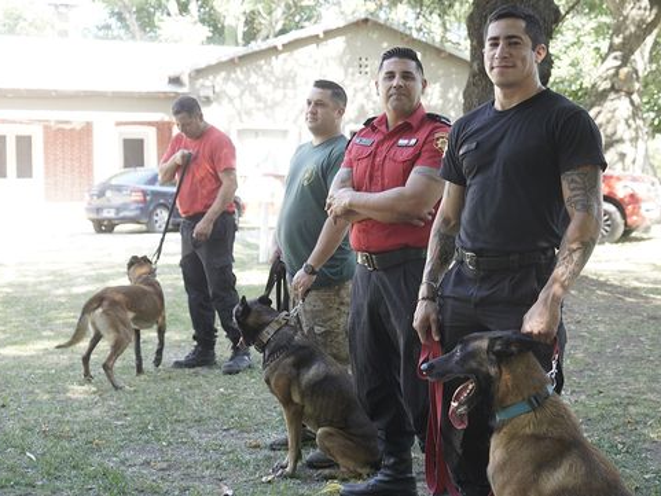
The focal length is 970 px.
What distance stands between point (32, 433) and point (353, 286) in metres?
2.49

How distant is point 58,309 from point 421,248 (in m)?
7.84

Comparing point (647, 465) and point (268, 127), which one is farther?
point (268, 127)

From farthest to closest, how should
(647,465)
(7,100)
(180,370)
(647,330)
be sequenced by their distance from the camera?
(7,100), (647,330), (180,370), (647,465)

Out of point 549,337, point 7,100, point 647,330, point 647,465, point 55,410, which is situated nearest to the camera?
point 549,337

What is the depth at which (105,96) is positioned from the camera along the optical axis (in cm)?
2835

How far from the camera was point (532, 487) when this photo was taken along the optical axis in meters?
3.23

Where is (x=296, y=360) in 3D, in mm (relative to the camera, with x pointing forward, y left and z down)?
(4995, 177, 582)

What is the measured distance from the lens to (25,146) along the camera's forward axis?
31206 mm

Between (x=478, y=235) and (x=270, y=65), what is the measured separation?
1008 inches

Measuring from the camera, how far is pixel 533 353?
3.46 metres

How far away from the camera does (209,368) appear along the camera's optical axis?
7.87m

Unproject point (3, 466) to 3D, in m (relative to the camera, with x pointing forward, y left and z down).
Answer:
(5.23, 1.75, 1.17)

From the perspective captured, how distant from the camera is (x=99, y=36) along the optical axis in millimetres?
64828

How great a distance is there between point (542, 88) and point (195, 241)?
14.1 feet

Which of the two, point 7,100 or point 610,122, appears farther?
point 7,100

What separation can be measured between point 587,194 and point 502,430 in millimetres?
893

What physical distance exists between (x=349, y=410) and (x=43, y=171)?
2801 cm

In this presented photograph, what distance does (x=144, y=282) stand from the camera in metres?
7.98

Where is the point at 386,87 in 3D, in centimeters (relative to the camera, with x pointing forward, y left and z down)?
(436, -25, -73)

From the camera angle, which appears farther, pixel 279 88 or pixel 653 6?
pixel 279 88

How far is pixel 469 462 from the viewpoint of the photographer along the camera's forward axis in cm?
385

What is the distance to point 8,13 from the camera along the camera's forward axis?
64.0 meters
